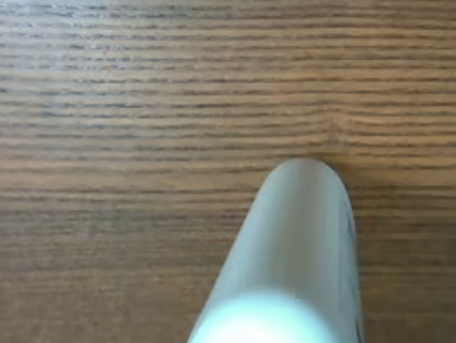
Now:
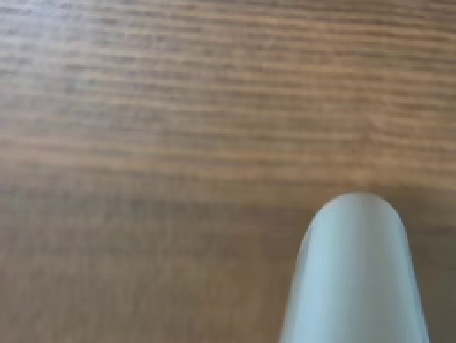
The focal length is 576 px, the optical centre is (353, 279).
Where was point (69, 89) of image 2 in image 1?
[46, 114]
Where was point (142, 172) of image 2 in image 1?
[120, 187]
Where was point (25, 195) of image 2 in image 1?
[15, 217]
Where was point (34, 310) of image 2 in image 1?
[33, 326]
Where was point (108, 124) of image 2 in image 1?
[85, 144]
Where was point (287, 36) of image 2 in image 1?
[245, 45]
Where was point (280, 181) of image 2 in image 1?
[253, 187]
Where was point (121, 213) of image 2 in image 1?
[104, 228]
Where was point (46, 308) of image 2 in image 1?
[44, 324]
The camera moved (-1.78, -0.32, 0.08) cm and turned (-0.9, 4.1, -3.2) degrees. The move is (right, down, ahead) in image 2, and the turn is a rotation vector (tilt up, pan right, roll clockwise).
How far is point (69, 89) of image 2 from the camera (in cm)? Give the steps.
In image 1: (46, 114)
Lens distortion: small
With the camera's turn undone = (46, 114) rotated by (0.9, -4.1, 3.2) degrees = (0, 78)
Shift in x = 0 - 69 = -69 px
Pixels from centre = 0 - 353 = -353 px
Depth = (focal length * move right - pixels from centre * move ahead) / shift = (576 * (-1.78) - (-353) * 0.08) / (-69) = (-1025.28 - (-28.24)) / (-69) = -997.04 / (-69) = 14.4 cm
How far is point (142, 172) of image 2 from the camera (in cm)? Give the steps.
In image 1: (120, 187)
Lens distortion: small
With the camera's turn undone = (120, 187) rotated by (0.9, -4.1, 3.2) degrees = (76, 160)
Shift in x = 76 - 142 = -66 px
Pixels from centre = 76 - 353 = -277 px
Depth = (focal length * move right - pixels from centre * move ahead) / shift = (576 * (-1.78) - (-277) * 0.08) / (-66) = (-1025.28 - (-22.16)) / (-66) = -1003.12 / (-66) = 15.2 cm
